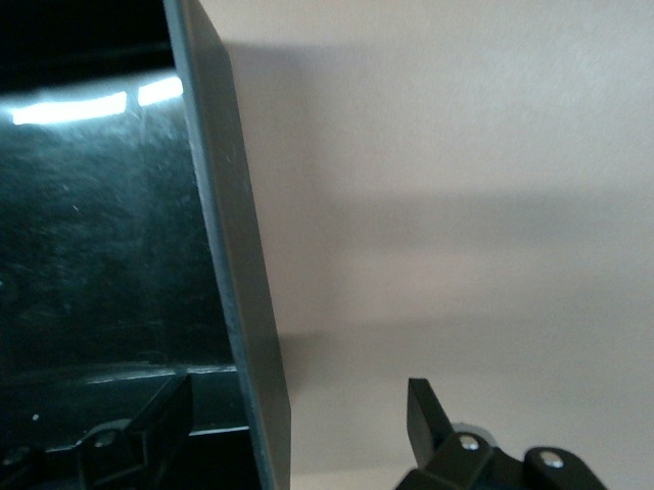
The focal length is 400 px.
camera to the surface at (261, 223) distance pls
[mm] 217 millimetres.
Looking at this photo, what's the depth of the black glossy box located at (230, 255) in mm? 116 millimetres.
